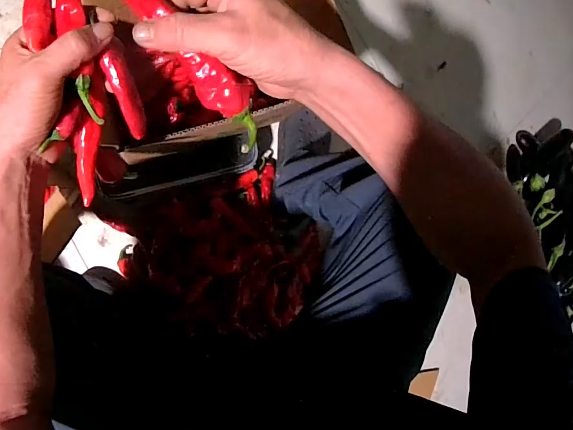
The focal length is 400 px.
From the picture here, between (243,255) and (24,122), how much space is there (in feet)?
1.655

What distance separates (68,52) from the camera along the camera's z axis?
203 millimetres

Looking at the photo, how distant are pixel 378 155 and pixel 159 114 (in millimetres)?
375

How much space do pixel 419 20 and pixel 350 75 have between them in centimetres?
84.0

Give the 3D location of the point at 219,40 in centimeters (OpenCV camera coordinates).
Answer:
(-3.7, -10.4, 21.9)

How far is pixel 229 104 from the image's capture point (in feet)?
0.838

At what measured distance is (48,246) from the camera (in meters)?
0.449

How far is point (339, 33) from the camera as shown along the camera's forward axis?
0.445 meters

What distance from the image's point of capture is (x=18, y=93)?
0.200 metres

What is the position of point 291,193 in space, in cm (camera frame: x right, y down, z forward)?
(0.9, -3.5, 66.3)

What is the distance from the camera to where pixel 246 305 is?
72.0cm

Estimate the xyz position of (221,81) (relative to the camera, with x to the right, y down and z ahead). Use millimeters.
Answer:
(-41, -88, 249)

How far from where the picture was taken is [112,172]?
12.39 inches

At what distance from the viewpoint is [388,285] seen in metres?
0.393

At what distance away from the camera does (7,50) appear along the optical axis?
0.209 m

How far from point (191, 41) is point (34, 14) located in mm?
115

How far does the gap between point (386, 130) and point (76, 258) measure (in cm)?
65.6

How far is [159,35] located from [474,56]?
102.3cm
